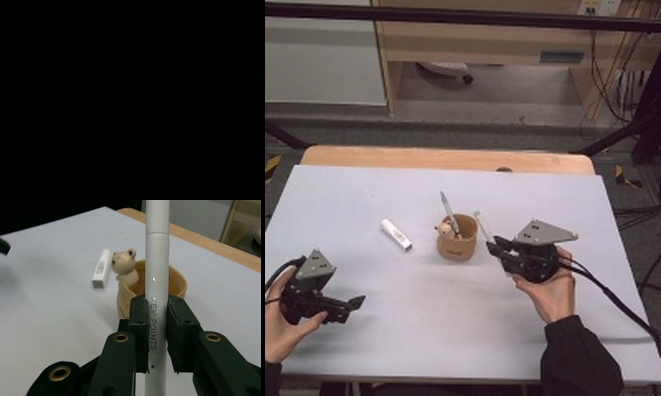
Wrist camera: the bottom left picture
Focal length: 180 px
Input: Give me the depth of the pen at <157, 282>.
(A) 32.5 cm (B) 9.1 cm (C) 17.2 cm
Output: (B)
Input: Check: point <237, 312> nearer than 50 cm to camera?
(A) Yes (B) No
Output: (A)
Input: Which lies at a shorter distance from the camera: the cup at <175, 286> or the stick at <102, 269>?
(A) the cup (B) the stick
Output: (A)
